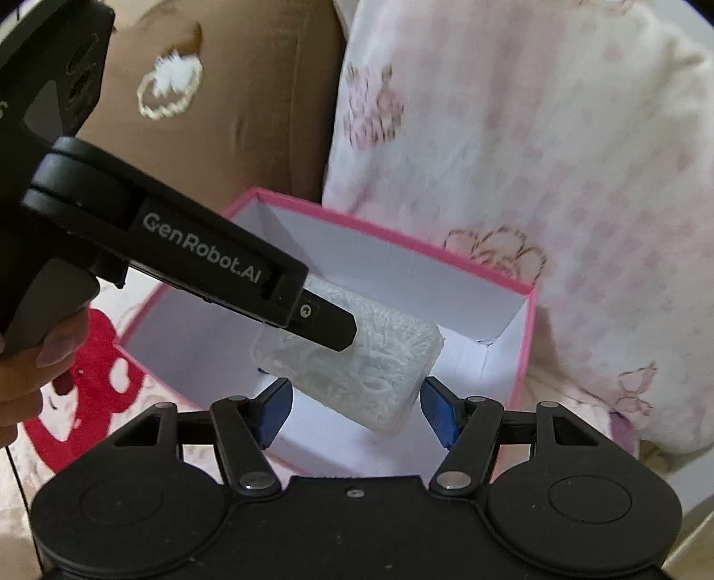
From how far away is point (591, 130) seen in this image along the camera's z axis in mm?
142

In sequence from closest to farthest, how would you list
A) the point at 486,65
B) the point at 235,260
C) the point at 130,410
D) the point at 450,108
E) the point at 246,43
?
the point at 235,260 → the point at 486,65 → the point at 450,108 → the point at 246,43 → the point at 130,410

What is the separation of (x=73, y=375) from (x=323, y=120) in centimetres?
39.8

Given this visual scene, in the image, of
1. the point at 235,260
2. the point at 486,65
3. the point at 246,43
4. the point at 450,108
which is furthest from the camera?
the point at 246,43

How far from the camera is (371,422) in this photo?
122 mm

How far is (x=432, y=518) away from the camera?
4.9cm

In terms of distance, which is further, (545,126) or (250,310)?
(545,126)

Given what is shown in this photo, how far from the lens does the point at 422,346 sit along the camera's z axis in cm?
12.8

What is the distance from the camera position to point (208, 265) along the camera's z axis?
0.265 feet

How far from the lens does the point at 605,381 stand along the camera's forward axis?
232mm

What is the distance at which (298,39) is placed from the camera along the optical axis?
205mm

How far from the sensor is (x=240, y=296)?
0.276 ft

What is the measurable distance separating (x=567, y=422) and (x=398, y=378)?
0.07 meters

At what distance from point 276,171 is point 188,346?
18.3 cm

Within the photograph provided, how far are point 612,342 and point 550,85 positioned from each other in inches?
7.98

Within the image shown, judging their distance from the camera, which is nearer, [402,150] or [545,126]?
[545,126]

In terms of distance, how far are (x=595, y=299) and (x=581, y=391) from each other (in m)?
0.10

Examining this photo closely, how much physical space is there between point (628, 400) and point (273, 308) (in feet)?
0.98

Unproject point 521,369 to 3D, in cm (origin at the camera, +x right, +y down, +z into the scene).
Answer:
(11.7, 3.9, 21.6)

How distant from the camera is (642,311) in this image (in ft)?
0.61

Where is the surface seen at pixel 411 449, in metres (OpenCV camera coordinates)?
(0.049, 0.121, 0.279)

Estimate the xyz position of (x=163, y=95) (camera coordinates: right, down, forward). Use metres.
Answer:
(-0.225, -0.254, 0.276)

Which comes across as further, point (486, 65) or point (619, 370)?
point (619, 370)
